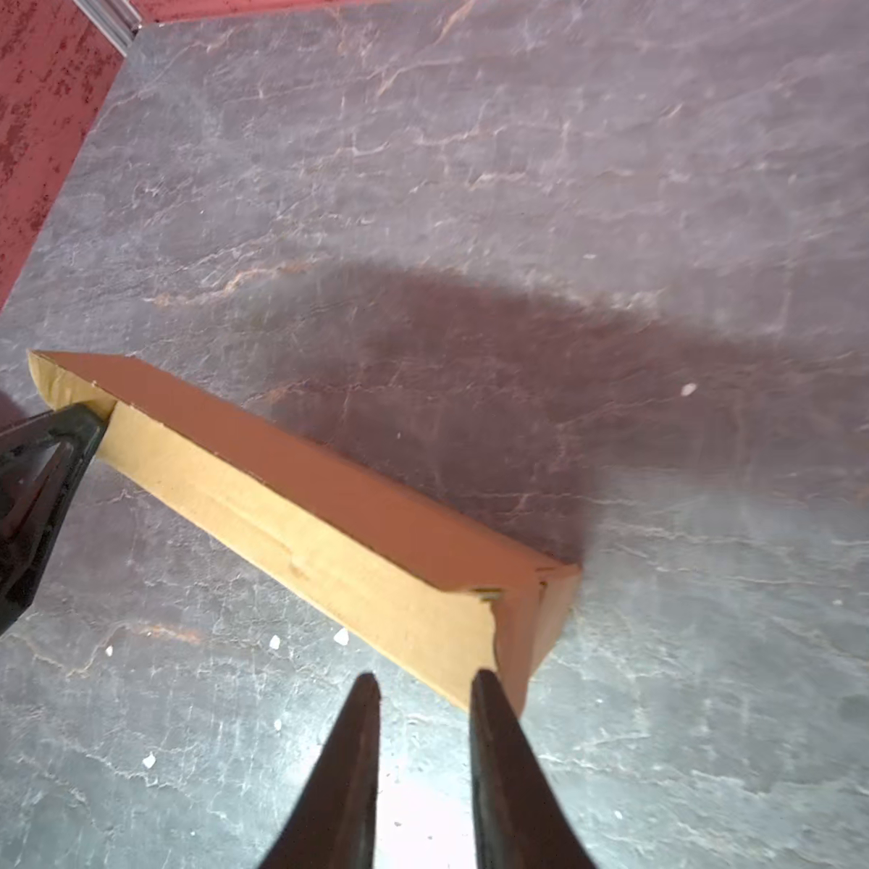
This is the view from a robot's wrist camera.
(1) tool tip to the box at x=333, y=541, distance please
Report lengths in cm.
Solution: 6.6 centimetres.
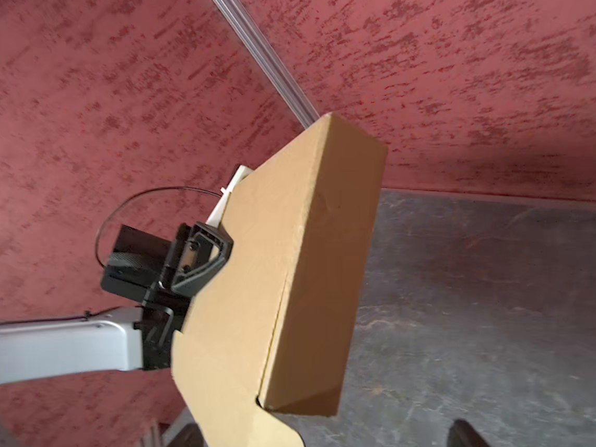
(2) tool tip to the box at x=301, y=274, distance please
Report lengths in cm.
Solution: 8.7 centimetres.
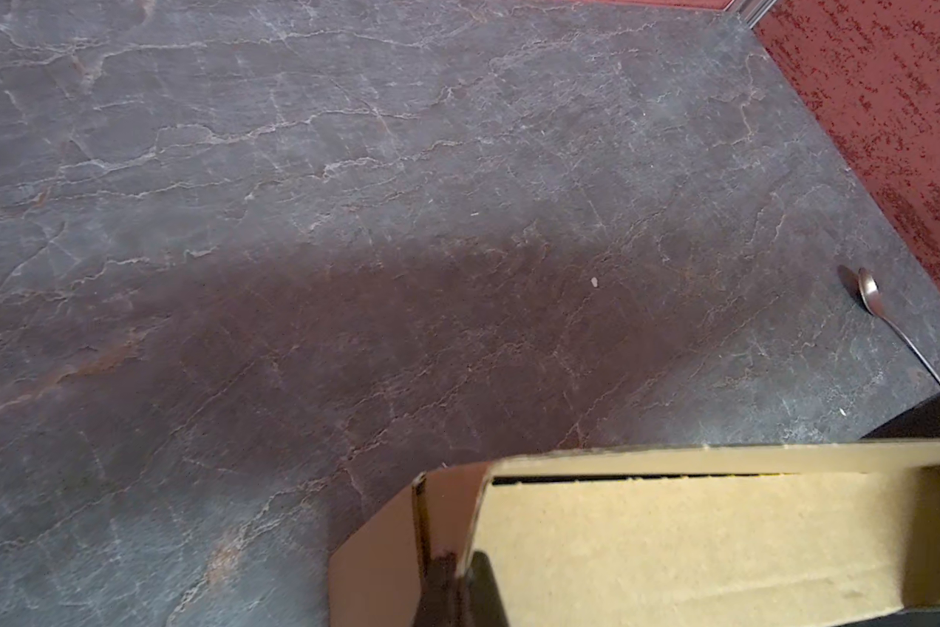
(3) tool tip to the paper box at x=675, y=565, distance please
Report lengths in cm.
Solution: 6.5 centimetres.
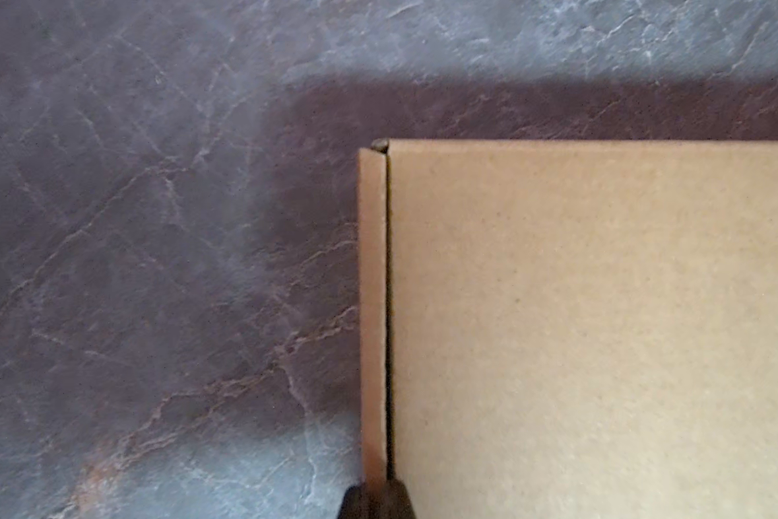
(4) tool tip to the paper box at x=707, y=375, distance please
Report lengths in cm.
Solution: 8.2 centimetres.
